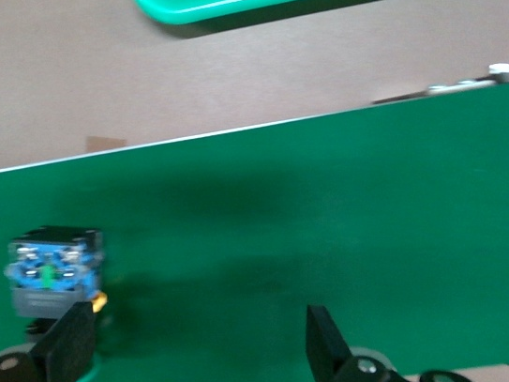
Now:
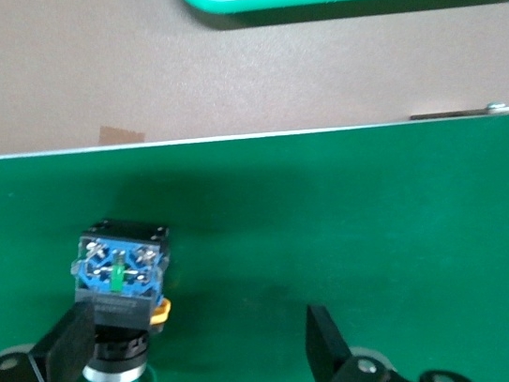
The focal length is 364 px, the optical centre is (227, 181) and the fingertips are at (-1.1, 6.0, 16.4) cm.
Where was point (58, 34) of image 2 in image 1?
[40, 56]
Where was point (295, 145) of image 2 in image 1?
[257, 138]
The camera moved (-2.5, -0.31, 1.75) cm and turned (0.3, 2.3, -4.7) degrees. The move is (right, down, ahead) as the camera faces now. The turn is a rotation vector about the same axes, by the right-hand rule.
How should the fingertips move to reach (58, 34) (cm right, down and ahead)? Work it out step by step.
In image 1: (40, 56)
Lens distortion: small
With the camera's turn undone = (40, 56) rotated by (-0.3, -2.3, 4.7) degrees = (33, 40)
Parallax in x = 33 - 58 = -25 px
Pixels from centre = 33 - 227 = -194 px
Depth = (focal length × move right - pixels from centre × move ahead) / parallax = (364 × (-2.5) - (-194) × 1.75) / (-25) = (-910 - (-339.5)) / (-25) = -570.5 / (-25) = 22.8 cm
Right of the camera = (x - centre x) × depth / focal length = (58 - 227) × 22.8 / 364 = -10.6 cm
Down from the camera = (y - centre y) × depth / focal length = (34 - 181) × 22.8 / 364 = -9.2 cm
From the fingertips = (right, down, depth) - fingertips = (-10.6, -9.2, 22.8) - (-1.1, 6.0, 16.4) = (-9.5, -15.2, 6.4) cm
Would the fingertips close on that exact spot? no
